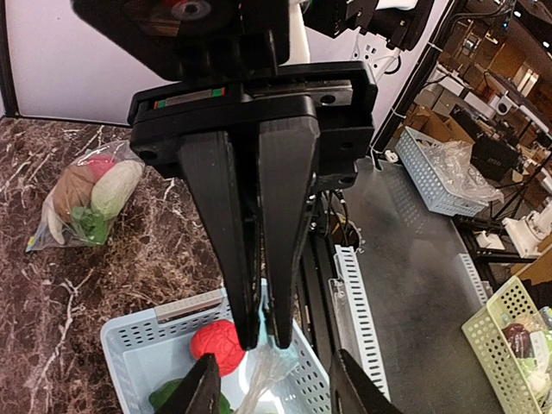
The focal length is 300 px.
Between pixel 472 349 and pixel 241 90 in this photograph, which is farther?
pixel 472 349

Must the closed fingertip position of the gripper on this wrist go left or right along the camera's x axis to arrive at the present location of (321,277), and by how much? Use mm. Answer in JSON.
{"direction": "right", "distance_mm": 85}

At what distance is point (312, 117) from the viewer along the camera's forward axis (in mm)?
96

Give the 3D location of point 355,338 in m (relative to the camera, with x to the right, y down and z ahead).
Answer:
(0.134, 0.201, 0.414)

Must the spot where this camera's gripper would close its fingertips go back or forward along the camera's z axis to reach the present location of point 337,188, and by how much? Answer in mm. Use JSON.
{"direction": "forward", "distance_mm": 60}

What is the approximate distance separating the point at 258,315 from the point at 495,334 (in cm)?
55.2

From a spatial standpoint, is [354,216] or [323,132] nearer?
[323,132]

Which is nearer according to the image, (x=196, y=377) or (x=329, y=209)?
(x=196, y=377)

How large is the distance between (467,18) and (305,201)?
2.334ft

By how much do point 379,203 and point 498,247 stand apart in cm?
46.1

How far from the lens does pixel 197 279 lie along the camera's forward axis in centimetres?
41.4

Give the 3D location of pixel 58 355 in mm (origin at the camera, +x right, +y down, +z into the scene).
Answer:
(-265, 186, 275)

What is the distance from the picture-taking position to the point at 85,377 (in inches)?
10.73

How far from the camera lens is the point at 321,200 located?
1.939 ft

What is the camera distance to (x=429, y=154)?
73.3cm

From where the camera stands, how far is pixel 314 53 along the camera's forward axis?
0.584m

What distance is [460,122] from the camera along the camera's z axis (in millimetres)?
2999

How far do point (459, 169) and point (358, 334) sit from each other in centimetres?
60.9

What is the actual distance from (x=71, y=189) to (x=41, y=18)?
47.8 cm

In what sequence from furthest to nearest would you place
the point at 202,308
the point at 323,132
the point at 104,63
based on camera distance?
the point at 104,63
the point at 202,308
the point at 323,132

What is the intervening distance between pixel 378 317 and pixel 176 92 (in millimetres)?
469

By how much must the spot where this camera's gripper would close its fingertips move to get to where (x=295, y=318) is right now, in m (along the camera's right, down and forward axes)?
(0.037, 0.107, 0.320)

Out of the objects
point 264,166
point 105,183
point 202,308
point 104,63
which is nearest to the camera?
point 264,166

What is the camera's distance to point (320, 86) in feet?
0.346

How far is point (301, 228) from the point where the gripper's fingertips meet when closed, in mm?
48

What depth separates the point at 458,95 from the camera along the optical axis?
60.6 cm

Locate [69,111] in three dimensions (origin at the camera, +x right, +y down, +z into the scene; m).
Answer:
(-0.499, -0.242, 0.597)
